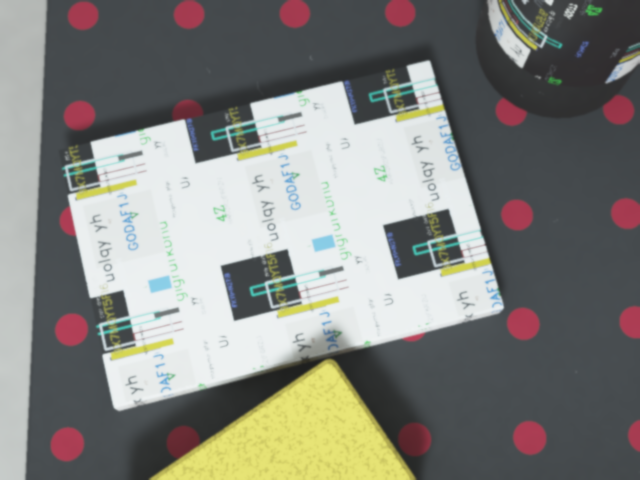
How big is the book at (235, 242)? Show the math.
True size ≈ 17.2 cm
Opposite edges: (87, 280), (466, 185)
Size in the image = √((466 − 87)² + (280 − 185)²) = 391 px
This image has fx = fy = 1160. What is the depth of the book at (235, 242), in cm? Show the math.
Depth = focal length × true size / size in the image = 1160 × 17.2 / 391 = 51.0 cm
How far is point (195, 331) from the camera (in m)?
0.50
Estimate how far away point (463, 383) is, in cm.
51.0
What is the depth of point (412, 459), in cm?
50.2
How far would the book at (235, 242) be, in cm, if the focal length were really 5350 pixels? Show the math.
Depth = focal length × true size / size in the image = 5350 × 17.2 / 391 = 235.3 cm
